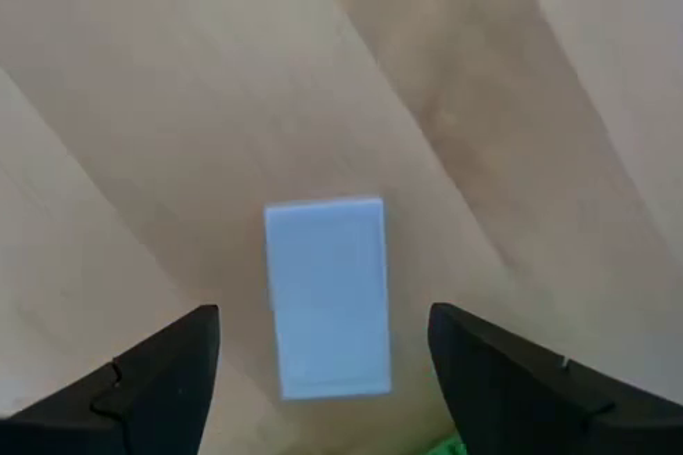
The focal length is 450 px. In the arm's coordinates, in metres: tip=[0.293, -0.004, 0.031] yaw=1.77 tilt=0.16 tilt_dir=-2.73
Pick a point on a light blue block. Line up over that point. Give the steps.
Light blue block: pixel (326, 269)
Going straight down, the gripper lands at: (324, 291)
Gap right in the image ≈ 0.000 m
Gap up in the image ≈ 0.006 m
Image right, in the arm's axes = (cos(yaw), sin(yaw)) = (cos(1.77), sin(1.77)) = (-0.198, 0.980)
Image up, in the arm's axes = (-sin(yaw), cos(yaw)) = (-0.980, -0.198)
Move = gap right × image right + gap up × image up = 0.000 × (-0.198, 0.980) + 0.006 × (-0.980, -0.198) = (-0.006, -0.001) m
New position = tip + move = (0.293, -0.004) + (-0.006, -0.001) = (0.287, -0.005) m
Length of the move = √((-0.006)² + (-0.001)²) = 0.006 m
Lined up already (within 0.02 m)? 0.006 < 0.02, so yes
